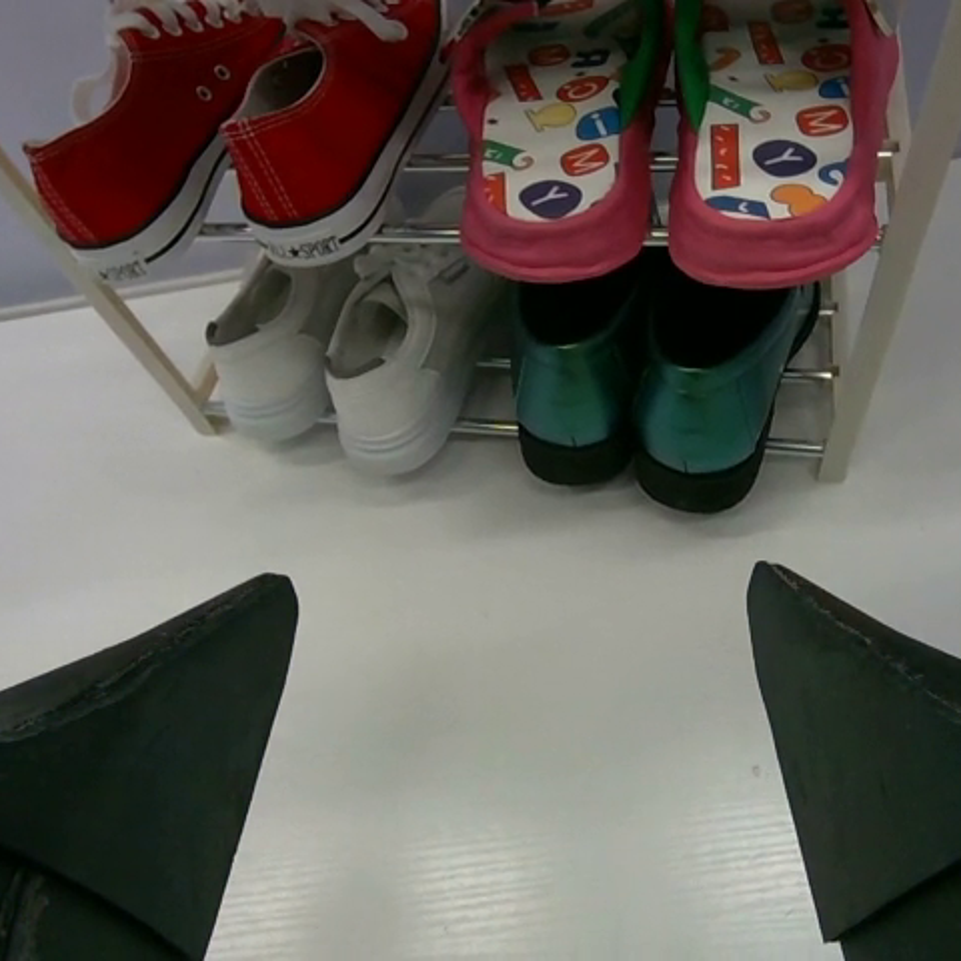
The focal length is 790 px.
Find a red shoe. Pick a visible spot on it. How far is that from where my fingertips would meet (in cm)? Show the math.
Where the fingertips would meet: pixel (519, 588), depth ≈ 14.9 cm
Red shoe: pixel (323, 135), depth ≈ 35.2 cm
Forward = object depth - fingertip depth = 35.2 - 14.9 = 20.3 cm
Right of the fingertips ≈ -9.5 cm
Down from the fingertips ≈ -17.6 cm
Distance = √(forward² + right² + down²) = √(20.3² + (-9.5)² + (-17.6)²) = 28.5 cm
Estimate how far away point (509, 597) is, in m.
0.486
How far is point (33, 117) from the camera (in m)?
0.578
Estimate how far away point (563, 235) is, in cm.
32.3
